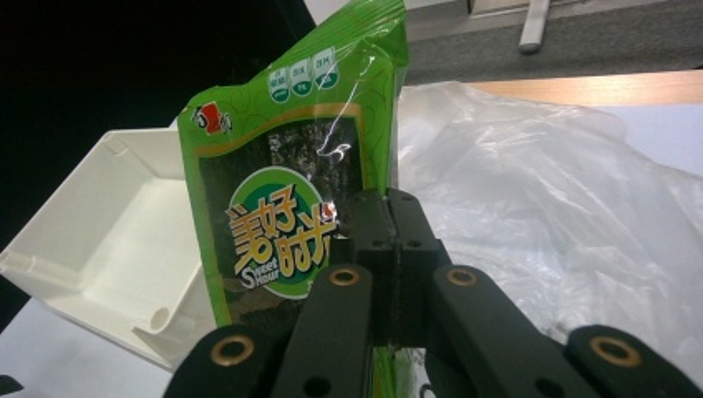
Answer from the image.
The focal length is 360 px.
Operator: Is the plastic bag near (538, 191) nearer than 40 centimetres to the camera or not? Reply YES or NO.
Robot: YES.
Operator: Is the packet near (282, 206) nearer than 7 centimetres to the camera or not? Reply YES or NO.
Robot: NO.
Operator: Is pixel (544, 47) nearer than 200 centimetres to the camera or not? Reply YES or NO.
Robot: YES.
Operator: Is pixel (45, 224) nearer than 20 centimetres to the camera or not? Reply YES or NO.
Robot: NO.
Operator: Is pixel (435, 184) nearer than 80 centimetres to the camera or not? Reply YES or NO.
Robot: YES.
Operator: Is pixel (393, 105) nearer than 8.7 centimetres to the camera or not? Reply YES or NO.
Robot: NO.
